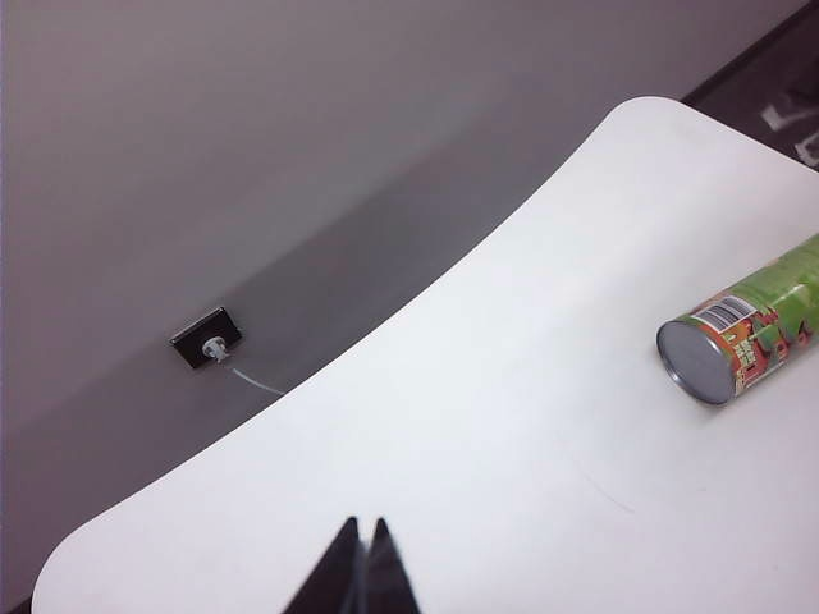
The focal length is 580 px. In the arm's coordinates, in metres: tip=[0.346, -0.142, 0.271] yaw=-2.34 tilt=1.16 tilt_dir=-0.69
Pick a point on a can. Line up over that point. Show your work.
Can: at (756, 320)
Spot straight below the gripper: below the picture
Gap right in the picture: about 0.193 m
Gap up in the picture: about 0.206 m
Picture right, in the arm's axes = (cos(yaw), sin(yaw)) = (cos(-2.34), sin(-2.34)) = (-0.696, -0.718)
Picture up, in the arm's axes = (-sin(yaw), cos(yaw)) = (0.718, -0.696)
Move = gap right * picture right + gap up * picture up = 0.193 * (-0.696, -0.718) + 0.206 * (0.718, -0.696) = (0.014, -0.282) m
New position = tip + move = (0.346, -0.142) + (0.014, -0.282) = (0.360, -0.424) m
Distance to move = sqrt(0.014^2 + (-0.282)^2) = 0.282 m
Lined up before moving (within 0.02 m)? 0.282 >= 0.02, so no
